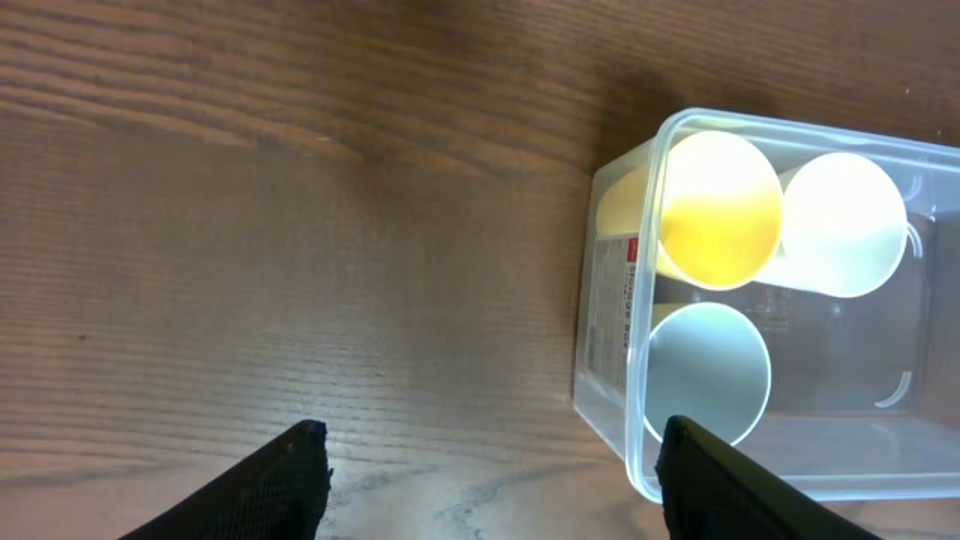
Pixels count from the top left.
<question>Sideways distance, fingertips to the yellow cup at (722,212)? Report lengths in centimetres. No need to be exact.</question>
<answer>13 to the right</answer>
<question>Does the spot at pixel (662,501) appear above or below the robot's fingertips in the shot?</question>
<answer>Below.</answer>
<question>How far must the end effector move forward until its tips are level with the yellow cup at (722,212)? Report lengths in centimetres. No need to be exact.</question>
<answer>19</answer>
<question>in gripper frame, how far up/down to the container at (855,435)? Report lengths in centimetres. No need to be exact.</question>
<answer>19 down</answer>
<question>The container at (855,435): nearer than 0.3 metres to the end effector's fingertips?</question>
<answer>No.</answer>
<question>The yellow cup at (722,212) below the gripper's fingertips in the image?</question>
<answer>No.</answer>
